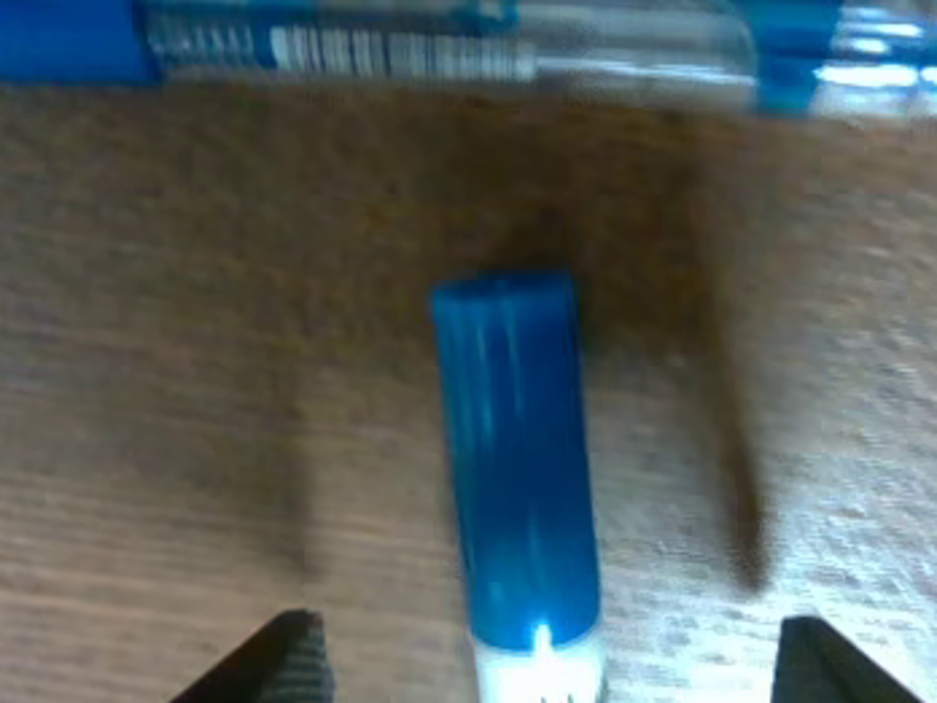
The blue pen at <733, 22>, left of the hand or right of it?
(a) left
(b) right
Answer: b
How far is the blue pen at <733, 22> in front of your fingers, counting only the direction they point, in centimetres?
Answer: 1.1 centimetres
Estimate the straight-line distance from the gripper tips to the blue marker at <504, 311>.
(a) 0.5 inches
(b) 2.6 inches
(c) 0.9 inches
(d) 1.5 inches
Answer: d
